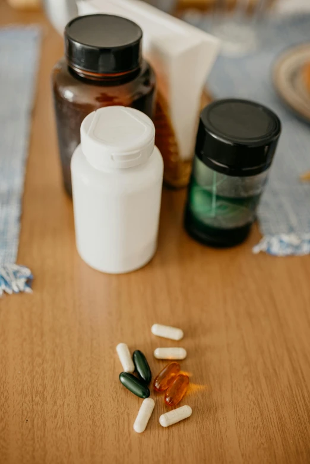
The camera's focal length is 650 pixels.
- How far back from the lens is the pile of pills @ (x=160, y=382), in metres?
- 0.450 m.
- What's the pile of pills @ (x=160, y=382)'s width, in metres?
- 0.046 m.
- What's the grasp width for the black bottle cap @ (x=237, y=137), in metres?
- 0.060 m.
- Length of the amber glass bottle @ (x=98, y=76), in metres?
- 0.134 m.
